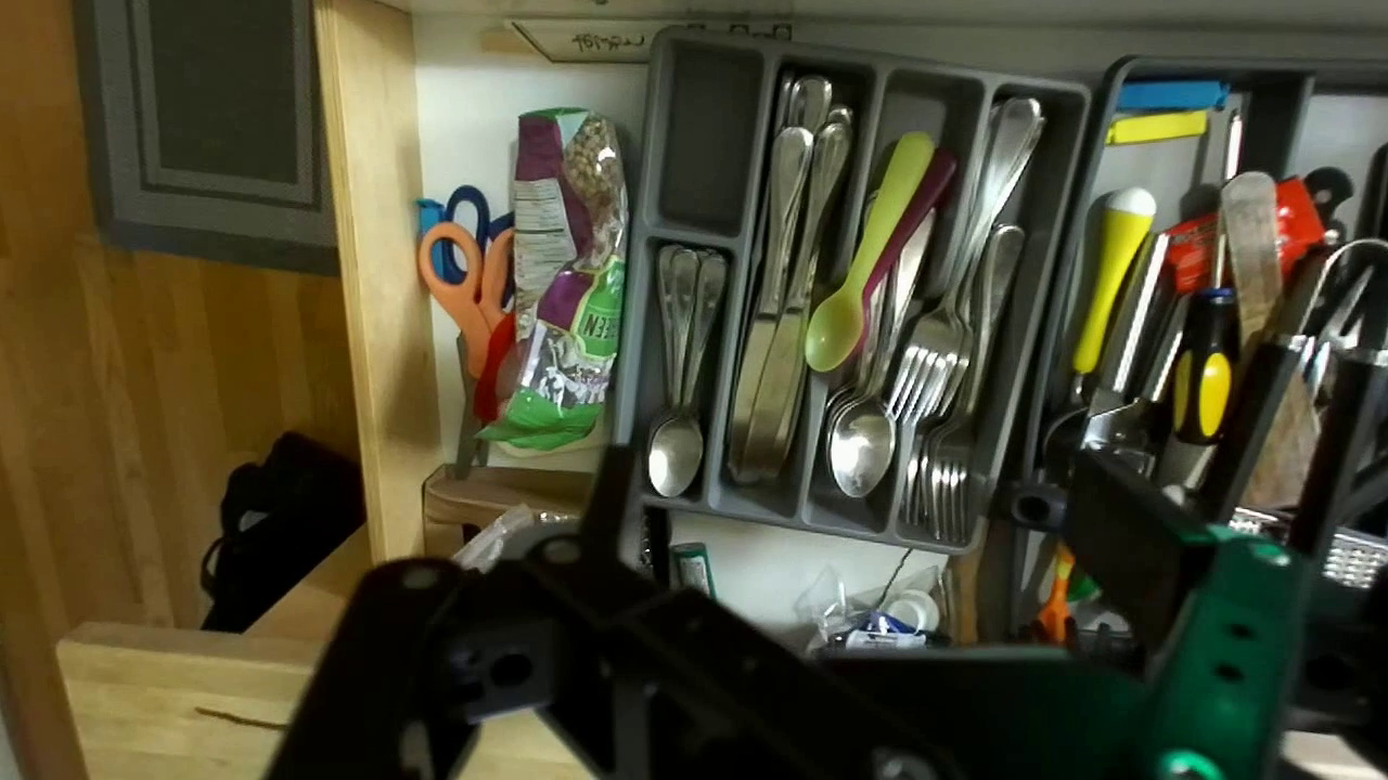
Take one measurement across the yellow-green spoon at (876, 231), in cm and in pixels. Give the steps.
True span ≈ 15.9 cm
Edge pixels: (817, 371), (919, 132)
Span in the image = √((919 − 817)² + (371 − 132)²) = 260 px
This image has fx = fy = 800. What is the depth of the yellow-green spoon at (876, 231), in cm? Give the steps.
Distance from the camera = focal length × true span ÷ span in the image = 800 × 15.9 ÷ 260 = 48.9 cm
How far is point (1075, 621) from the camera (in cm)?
55.1
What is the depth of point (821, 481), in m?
0.550
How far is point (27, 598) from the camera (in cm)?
153.1
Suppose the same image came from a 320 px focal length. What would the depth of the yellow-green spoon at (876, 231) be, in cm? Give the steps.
Distance from the camera = focal length × true span ÷ span in the image = 320 × 15.9 ÷ 260 = 19.6 cm
